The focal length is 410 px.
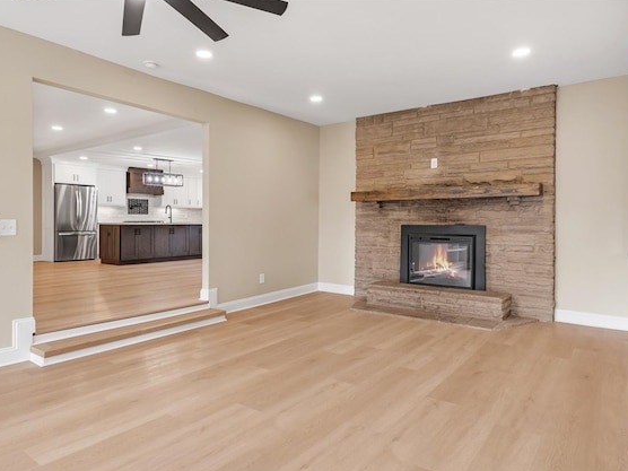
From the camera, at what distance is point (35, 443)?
2.11 metres

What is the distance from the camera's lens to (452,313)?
4.79 meters

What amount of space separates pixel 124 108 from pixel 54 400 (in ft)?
13.3

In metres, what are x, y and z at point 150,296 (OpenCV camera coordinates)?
(-2.08, 0.78, 5.25)

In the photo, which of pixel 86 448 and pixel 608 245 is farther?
pixel 608 245

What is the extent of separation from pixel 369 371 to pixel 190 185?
1018 cm

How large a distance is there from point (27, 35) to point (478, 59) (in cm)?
386

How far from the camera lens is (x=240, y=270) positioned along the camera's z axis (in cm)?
521

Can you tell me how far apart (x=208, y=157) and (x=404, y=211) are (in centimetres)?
267

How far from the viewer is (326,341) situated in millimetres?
3862

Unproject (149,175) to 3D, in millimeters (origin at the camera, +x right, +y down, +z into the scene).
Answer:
(-4002, -1459, 10022)

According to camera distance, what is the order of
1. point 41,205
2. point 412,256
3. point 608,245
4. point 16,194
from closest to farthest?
1. point 16,194
2. point 608,245
3. point 412,256
4. point 41,205

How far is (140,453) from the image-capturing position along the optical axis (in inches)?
79.0

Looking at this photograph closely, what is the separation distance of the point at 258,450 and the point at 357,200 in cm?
407

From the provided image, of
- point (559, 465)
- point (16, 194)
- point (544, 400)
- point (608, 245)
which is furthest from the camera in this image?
point (608, 245)

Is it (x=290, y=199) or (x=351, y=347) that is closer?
(x=351, y=347)

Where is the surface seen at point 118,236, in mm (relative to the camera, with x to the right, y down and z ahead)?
(-4178, 24, 8782)

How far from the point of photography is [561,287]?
4535mm

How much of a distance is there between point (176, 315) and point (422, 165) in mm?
3578

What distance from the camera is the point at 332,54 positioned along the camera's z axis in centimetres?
369

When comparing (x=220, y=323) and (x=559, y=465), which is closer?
(x=559, y=465)

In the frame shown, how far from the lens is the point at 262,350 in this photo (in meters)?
3.61

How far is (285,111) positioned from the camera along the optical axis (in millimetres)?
5606
